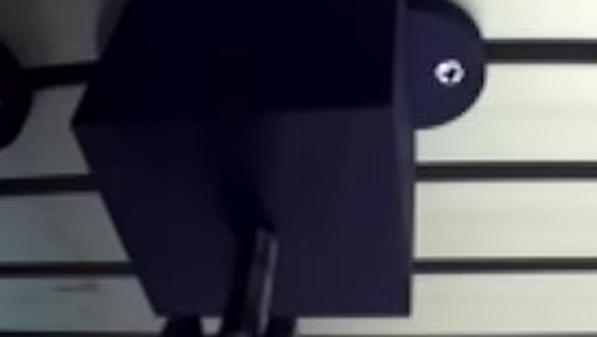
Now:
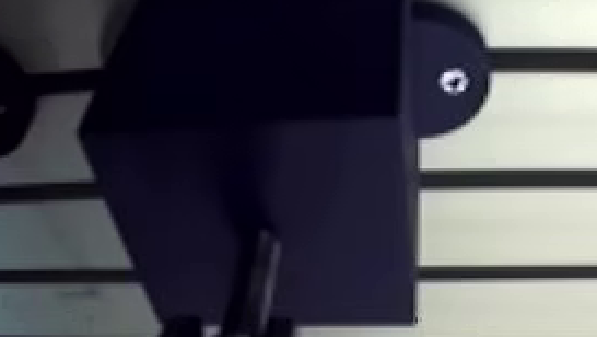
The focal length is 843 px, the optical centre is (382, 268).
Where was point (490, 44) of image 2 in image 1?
[486, 36]
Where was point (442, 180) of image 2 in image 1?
[438, 172]
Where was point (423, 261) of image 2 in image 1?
[418, 253]
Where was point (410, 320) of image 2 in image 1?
[406, 313]
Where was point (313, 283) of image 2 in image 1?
[311, 277]
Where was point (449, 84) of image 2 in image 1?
[445, 75]
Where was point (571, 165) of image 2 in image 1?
[569, 157]
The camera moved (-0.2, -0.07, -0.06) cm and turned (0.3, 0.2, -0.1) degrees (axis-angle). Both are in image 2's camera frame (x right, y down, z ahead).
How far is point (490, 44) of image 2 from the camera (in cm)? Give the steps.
In image 1: (486, 36)
Lens distortion: too large to triangulate
Estimated depth ≈ 24.1 cm
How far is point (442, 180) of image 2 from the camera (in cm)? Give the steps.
In image 1: (438, 172)
Lens distortion: small
Without the rotation = (438, 172) rotated by (-0.3, -0.2, 0.1) degrees = (435, 177)
Disparity in x = 435 − 442 = -7 px, too small to triangulate
Estimated depth ≈ 28.9 cm
